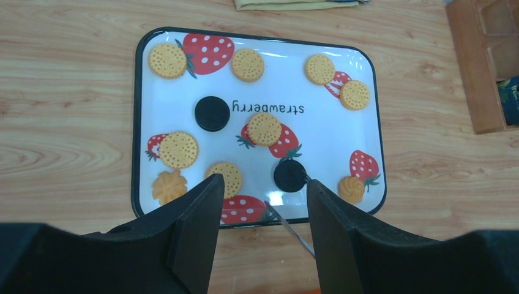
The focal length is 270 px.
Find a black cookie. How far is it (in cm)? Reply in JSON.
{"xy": [211, 108], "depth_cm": 35.6}
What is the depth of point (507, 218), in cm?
47.3
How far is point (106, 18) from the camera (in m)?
0.346
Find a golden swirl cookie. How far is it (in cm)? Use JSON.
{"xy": [352, 188], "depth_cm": 38.4}
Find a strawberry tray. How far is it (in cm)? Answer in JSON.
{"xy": [330, 139], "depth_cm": 40.1}
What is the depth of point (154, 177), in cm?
33.0
